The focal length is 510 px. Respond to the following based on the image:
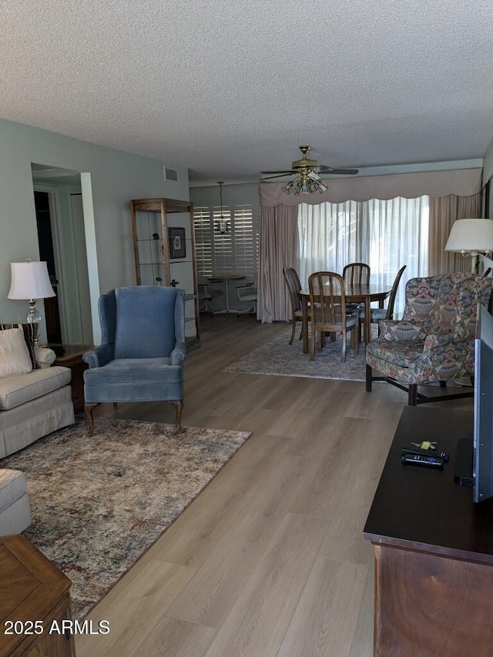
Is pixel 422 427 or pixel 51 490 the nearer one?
pixel 422 427

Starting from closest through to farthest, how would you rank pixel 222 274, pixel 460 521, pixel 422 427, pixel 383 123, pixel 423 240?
pixel 460 521 < pixel 422 427 < pixel 383 123 < pixel 423 240 < pixel 222 274

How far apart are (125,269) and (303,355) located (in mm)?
2360

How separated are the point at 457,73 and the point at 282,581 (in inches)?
128

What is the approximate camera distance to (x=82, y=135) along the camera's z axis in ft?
16.2

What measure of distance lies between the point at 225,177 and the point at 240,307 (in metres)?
2.54

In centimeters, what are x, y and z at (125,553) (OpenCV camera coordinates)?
(-55, 102, 233)

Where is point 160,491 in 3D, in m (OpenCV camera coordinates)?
(-0.49, 0.92, 2.91)

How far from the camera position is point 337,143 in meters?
5.78

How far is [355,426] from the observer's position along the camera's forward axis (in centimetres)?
382

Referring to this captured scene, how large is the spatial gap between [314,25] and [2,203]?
2940 mm

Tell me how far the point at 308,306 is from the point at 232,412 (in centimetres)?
279

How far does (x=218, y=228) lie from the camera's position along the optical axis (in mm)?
9805

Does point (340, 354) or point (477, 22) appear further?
point (340, 354)

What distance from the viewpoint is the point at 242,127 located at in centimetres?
477

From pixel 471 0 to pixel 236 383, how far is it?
360cm

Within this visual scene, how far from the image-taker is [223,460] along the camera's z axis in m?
3.27

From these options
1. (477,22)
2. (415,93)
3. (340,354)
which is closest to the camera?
(477,22)

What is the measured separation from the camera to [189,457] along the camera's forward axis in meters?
3.36

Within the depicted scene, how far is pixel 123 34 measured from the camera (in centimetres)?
259

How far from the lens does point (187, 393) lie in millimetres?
4816

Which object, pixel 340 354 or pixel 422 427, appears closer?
pixel 422 427

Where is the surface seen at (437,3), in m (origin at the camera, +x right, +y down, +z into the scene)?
(0.88, -1.49, 2.36)
